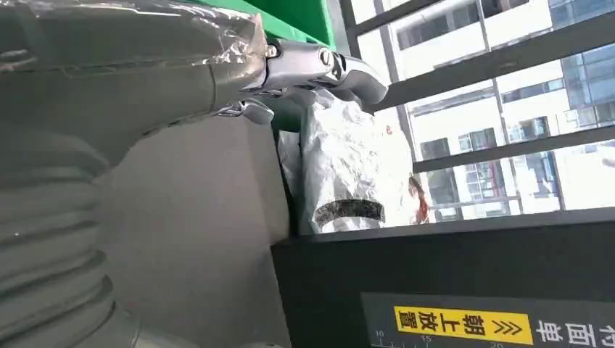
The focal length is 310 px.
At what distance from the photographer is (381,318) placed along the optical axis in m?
0.25

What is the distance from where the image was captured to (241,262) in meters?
0.26

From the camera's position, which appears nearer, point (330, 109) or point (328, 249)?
point (328, 249)

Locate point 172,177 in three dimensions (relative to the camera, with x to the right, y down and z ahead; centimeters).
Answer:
(-10.1, -0.1, 22.2)

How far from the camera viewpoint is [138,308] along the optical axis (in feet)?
0.60

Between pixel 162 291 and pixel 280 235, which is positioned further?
pixel 280 235

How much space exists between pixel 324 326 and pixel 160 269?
15.1 cm

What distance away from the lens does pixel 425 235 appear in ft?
0.73

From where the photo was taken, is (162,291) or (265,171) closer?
(162,291)

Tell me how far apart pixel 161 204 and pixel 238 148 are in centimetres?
10.0

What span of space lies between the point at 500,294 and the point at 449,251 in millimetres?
39

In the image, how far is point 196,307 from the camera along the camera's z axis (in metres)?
0.22

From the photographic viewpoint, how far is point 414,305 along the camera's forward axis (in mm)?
231

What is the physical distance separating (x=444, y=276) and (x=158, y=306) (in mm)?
190

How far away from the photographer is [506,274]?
0.20 metres

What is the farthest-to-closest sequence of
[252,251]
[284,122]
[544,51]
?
1. [544,51]
2. [284,122]
3. [252,251]

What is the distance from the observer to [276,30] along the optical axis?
248 millimetres

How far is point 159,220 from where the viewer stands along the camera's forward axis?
205 mm

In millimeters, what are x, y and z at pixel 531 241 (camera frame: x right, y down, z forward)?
(132, 38, 188)

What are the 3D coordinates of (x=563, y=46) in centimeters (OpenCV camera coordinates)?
(109.8, -58.5, 136.1)

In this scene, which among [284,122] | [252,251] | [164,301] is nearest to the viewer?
[164,301]

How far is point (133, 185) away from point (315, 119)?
0.731 ft

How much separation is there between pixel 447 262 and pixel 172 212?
7.62 inches
